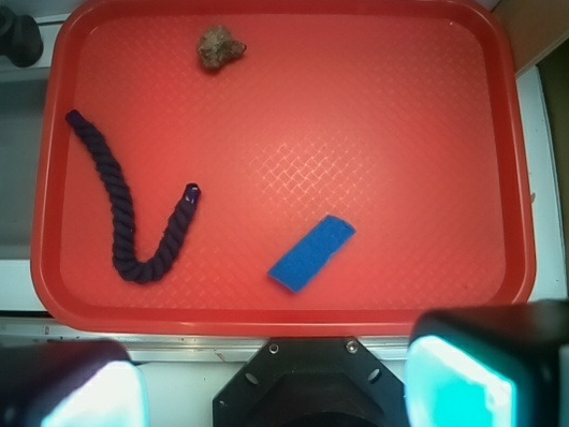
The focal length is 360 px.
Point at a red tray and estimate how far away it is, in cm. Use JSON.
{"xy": [405, 20], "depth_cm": 30.9}
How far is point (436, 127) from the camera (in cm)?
29.8
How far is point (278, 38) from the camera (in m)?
0.31
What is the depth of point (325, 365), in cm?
25.7
